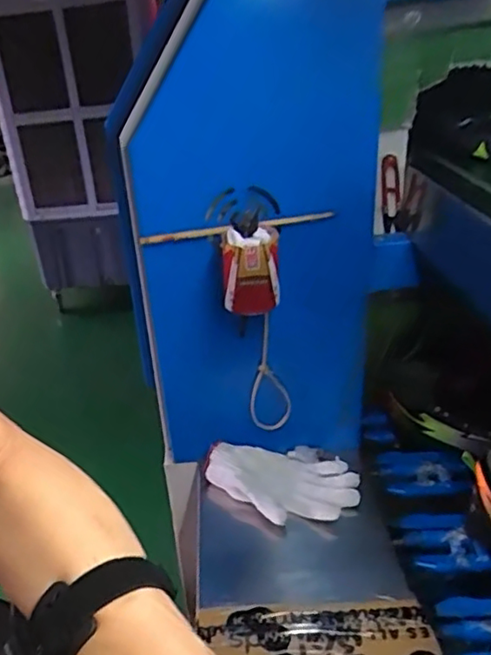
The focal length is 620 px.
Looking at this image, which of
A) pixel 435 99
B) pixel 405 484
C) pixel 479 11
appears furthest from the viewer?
pixel 405 484

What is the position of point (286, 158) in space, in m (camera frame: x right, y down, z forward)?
(0.061, -0.264, 1.049)

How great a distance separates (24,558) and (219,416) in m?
0.587

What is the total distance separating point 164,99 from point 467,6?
1.790ft

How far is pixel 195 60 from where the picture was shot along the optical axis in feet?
3.285

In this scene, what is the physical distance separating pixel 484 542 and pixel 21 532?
0.627 m

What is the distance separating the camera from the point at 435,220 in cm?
73.3

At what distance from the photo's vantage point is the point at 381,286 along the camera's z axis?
0.788m

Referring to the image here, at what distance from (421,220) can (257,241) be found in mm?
204

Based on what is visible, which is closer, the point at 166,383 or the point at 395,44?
the point at 395,44

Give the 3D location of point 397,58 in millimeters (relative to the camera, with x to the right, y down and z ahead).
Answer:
(159, -281, 727)

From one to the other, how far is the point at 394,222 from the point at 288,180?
12.64 inches

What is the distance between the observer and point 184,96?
1080mm

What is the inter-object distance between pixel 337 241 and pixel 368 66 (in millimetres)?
184

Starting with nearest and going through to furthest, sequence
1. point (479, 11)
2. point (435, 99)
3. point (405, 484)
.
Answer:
point (479, 11) < point (435, 99) < point (405, 484)

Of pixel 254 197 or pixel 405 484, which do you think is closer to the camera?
pixel 254 197

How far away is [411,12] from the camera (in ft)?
2.268

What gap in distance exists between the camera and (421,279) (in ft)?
2.512

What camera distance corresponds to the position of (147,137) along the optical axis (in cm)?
120.6

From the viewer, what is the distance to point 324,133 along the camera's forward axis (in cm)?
92.3

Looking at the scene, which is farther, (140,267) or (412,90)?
(140,267)

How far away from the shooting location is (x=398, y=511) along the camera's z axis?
32.74 inches

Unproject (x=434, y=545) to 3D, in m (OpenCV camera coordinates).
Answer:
(0.234, 0.272, 0.760)
